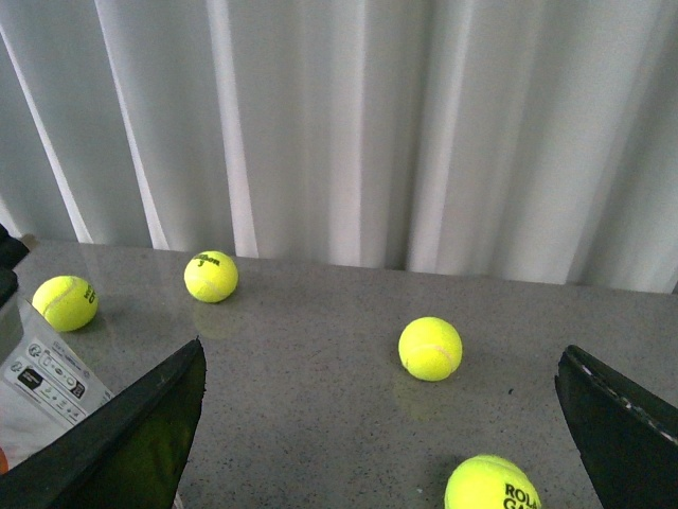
The real-world distance between the point at (446, 318) and the point at (345, 297) is approximately 14.2cm.
Along the camera's viewing axis, the point at (529, 294) is 61.6cm out.
The point at (345, 297) appears at a camera distance of 60.3cm.
